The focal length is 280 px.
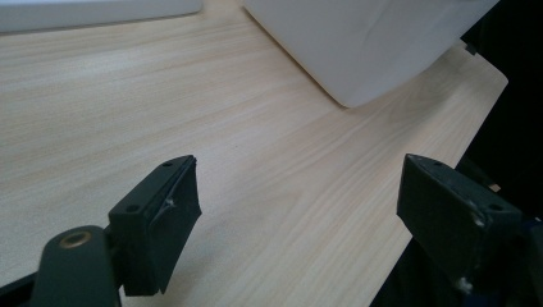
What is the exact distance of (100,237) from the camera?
0.205 ft

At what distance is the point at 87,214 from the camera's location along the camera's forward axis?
13.4cm

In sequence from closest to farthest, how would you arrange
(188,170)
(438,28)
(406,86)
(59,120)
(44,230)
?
(188,170)
(44,230)
(59,120)
(438,28)
(406,86)

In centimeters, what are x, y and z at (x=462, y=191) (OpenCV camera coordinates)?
(5.1, 1.0, 7.3)

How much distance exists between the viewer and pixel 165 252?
0.073 m

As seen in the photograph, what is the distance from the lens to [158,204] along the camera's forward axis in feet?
0.231

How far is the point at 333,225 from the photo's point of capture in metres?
0.179

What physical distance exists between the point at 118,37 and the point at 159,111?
0.074 m

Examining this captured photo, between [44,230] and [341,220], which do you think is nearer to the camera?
[44,230]

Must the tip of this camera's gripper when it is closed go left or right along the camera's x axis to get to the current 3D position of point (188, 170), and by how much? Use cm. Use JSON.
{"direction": "left", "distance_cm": 3.6}

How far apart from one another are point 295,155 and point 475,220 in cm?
14.2

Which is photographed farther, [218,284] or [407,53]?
[407,53]

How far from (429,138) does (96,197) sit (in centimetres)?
28.6

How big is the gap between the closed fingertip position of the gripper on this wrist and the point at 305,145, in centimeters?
10.2

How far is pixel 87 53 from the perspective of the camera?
0.611 ft

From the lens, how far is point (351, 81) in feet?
0.755

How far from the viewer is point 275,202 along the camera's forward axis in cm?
17.5

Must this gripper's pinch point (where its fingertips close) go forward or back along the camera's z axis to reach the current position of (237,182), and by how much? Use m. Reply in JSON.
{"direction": "forward", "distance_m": 0.060}

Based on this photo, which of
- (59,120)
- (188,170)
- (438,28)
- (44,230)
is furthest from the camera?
(438,28)

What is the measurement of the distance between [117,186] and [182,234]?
3.22 inches

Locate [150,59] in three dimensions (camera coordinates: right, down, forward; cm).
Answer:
(-9.0, -7.0, 20.4)

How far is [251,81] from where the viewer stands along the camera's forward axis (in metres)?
0.233

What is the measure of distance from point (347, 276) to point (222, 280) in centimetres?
7.3

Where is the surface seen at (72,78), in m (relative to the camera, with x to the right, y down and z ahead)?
(-0.124, -0.047, 0.171)

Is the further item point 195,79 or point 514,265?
point 195,79

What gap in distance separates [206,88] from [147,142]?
65 mm

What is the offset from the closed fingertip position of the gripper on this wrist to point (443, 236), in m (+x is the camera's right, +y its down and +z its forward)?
(0.038, 0.015, -0.037)
